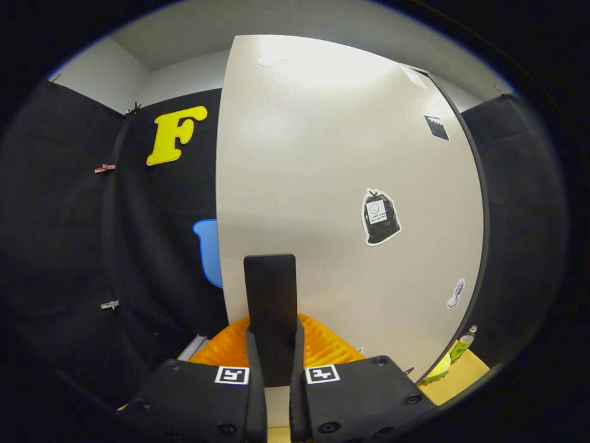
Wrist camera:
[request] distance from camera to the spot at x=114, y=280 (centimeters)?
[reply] 53.8 cm.
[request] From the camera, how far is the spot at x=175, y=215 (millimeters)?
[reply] 653 mm.
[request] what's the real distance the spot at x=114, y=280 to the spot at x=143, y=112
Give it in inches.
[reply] 37.1 in.
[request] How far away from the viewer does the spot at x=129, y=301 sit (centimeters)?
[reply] 54.5 cm.
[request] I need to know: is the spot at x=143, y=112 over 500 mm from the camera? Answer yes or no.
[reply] Yes.
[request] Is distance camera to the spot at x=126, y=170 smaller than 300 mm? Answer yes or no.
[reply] No.
